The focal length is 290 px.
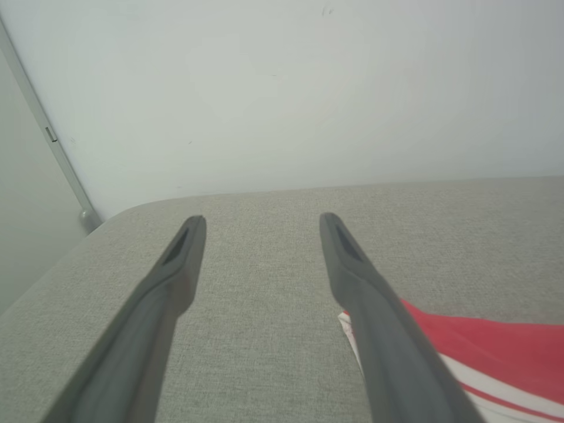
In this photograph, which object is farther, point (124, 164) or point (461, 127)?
point (124, 164)

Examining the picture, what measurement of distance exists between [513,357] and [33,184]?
0.867 metres

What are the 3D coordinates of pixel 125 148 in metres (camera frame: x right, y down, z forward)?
(-0.382, -0.154, 0.684)

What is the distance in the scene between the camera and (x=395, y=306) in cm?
6.9

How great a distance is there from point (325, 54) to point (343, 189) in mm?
269

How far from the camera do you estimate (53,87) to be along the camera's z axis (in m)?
0.621

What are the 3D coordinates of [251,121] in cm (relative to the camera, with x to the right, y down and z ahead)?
(-6.4, -19.3, 60.8)

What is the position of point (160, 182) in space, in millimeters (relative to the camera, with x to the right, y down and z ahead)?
(-309, -74, 724)

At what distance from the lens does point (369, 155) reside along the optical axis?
613mm

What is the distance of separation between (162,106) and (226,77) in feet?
0.537

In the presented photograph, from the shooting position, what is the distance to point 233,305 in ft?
0.872

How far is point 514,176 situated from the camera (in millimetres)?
592

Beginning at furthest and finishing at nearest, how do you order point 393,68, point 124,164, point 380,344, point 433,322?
point 124,164 > point 393,68 > point 433,322 > point 380,344

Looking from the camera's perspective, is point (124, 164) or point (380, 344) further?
point (124, 164)

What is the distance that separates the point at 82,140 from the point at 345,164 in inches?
25.28

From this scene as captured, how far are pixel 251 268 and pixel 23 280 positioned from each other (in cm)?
62.1

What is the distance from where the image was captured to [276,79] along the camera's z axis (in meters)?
0.558

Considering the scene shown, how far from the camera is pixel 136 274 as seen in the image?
0.325 m

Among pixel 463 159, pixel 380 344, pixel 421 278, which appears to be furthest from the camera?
pixel 463 159

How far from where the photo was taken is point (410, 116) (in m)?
0.561

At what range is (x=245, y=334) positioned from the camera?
0.238 metres

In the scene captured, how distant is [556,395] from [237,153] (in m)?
0.605
